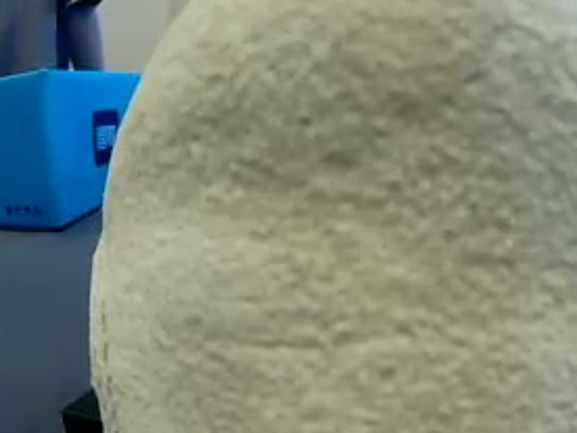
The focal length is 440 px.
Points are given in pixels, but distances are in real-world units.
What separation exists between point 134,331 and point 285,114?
0.03m

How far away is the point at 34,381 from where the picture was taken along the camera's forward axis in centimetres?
16.3

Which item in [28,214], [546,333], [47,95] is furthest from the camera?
[28,214]

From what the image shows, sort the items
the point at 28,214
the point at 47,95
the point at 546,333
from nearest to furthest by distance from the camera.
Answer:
the point at 546,333
the point at 47,95
the point at 28,214

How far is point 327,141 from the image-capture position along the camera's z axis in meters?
0.04

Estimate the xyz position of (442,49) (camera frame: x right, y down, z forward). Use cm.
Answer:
(1.4, -1.6, 3.7)

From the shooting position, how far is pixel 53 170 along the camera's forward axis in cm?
35.7

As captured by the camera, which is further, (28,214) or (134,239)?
(28,214)

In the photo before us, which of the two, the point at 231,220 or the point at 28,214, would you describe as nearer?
the point at 231,220

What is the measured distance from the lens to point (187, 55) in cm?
4.6

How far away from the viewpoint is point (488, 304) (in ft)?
0.12

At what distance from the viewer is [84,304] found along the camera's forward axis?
0.24 metres

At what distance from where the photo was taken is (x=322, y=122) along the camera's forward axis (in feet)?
0.13

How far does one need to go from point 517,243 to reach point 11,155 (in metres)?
0.43

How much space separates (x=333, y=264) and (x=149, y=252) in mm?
21

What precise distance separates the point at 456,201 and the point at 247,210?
20 millimetres

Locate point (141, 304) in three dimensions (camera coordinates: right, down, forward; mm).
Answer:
(-17, 10, 47)

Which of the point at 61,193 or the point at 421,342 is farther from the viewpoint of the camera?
the point at 61,193

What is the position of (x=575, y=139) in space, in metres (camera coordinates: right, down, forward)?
(0.028, -0.008, 0.037)

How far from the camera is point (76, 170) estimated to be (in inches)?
15.46

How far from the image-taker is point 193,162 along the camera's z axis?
4.5 cm

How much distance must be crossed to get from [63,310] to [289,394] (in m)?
0.23
